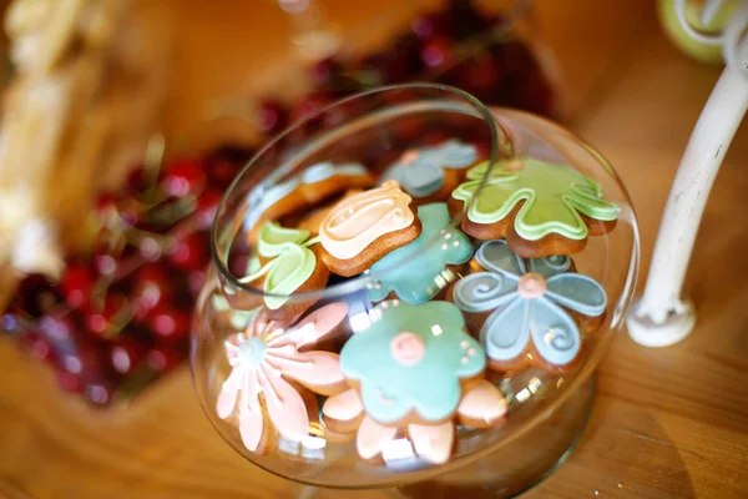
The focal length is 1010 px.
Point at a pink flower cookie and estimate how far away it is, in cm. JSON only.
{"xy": [279, 376], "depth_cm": 43.1}
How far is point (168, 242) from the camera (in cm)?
62.7
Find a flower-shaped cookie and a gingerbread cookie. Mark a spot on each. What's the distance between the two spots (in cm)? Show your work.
Flower-shaped cookie: at (418, 434), depth ≈ 41.5 cm
Gingerbread cookie: at (413, 381), depth ≈ 40.7 cm
Difference across the image ≈ 2.3 cm
Depth difference = 41.5 - 40.7 = 0.8 cm
Total distance = sqrt(difference across the image^2 + depth difference^2) = sqrt(2.3^2 + 0.8^2) = 2.4 cm
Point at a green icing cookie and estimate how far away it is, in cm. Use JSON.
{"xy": [539, 197], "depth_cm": 44.2}
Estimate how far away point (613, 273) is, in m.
0.449
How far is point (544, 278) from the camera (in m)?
0.428
